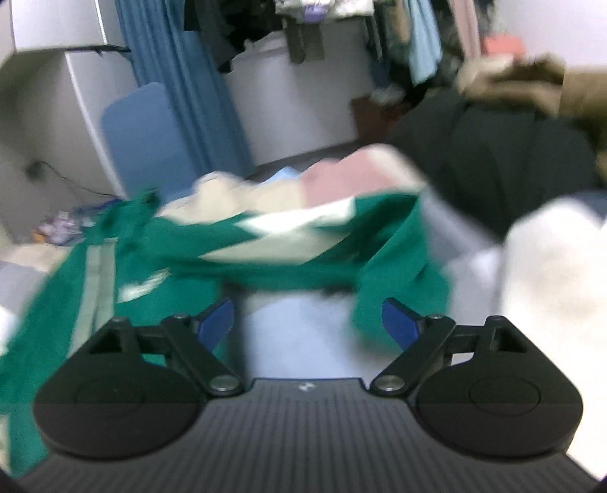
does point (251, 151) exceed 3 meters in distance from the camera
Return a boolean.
False

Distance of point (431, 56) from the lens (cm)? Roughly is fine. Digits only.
110

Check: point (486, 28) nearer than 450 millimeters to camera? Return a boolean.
False

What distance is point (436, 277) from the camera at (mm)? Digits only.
268

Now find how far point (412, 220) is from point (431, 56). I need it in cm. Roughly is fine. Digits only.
134

